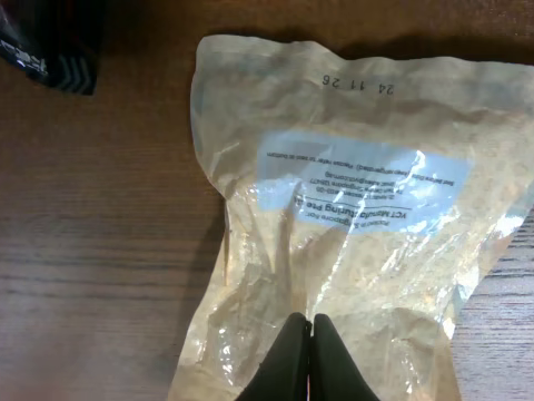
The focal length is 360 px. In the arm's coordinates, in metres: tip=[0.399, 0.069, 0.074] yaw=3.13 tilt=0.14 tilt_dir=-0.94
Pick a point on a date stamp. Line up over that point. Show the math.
Date stamp: at (361, 82)
Going straight down, the gripper lands at: (318, 245)
Gap right in the picture: about 0.014 m
Gap up in the picture: about 0.062 m
Picture right, in the arm's axes = (cos(yaw), sin(yaw)) = (cos(3.13), sin(3.13)) = (-1.000, 0.012)
Picture up, in the arm's axes = (-sin(yaw), cos(yaw)) = (-0.012, -1.000)
Move = gap right * picture right + gap up * picture up = 0.014 * (-1.000, 0.012) + 0.062 * (-0.012, -1.000) = (-0.015, -0.062) m
New position = tip + move = (0.399, 0.069) + (-0.015, -0.062) = (0.384, 0.007) m
Length of the move = sqrt((-0.015)^2 + (-0.062)^2) = 0.064 m
Lined up before moving (within 0.02 m)? 0.064 >= 0.02, so no
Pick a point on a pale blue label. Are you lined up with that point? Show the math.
Pale blue label: at (365, 192)
Going straight down, the gripper lands at: (318, 245)
Gap right in the picture: about 0.017 m
Gap up in the picture: about 0.022 m
Picture right, in the arm's axes = (cos(yaw), sin(yaw)) = (cos(3.13), sin(3.13)) = (-1.000, 0.012)
Picture up, in the arm's axes = (-sin(yaw), cos(yaw)) = (-0.012, -1.000)
Move = gap right * picture right + gap up * picture up = 0.017 * (-1.000, 0.012) + 0.022 * (-0.012, -1.000) = (-0.017, -0.022) m
New position = tip + move = (0.399, 0.069) + (-0.017, -0.022) = (0.382, 0.047) m
Length of the move = sqrt((-0.017)^2 + (-0.022)^2) = 0.028 m
Lined up (within 0.02 m)? 0.028 >= 0.02, so no
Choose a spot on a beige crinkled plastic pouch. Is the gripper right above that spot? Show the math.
Beige crinkled plastic pouch: at (401, 301)
Going straight down, the gripper lands at: (318, 245)
Gap right in the picture: about 0.036 m
Gap up in the picture: about -0.030 m
Picture right, in the arm's axes = (cos(yaw), sin(yaw)) = (cos(3.13), sin(3.13)) = (-1.000, 0.012)
Picture up, in the arm's axes = (-sin(yaw), cos(yaw)) = (-0.012, -1.000)
Move = gap right * picture right + gap up * picture up = 0.036 * (-1.000, 0.012) + (-0.030) * (-0.012, -1.000) = (-0.036, 0.030) m
New position = tip + move = (0.399, 0.069) + (-0.036, 0.030) = (0.363, 0.099) m
Length of the move = sqrt((-0.036)^2 + 0.030^2) = 0.047 m
Lined up (within 0.02 m)? 0.047 >= 0.02, so no
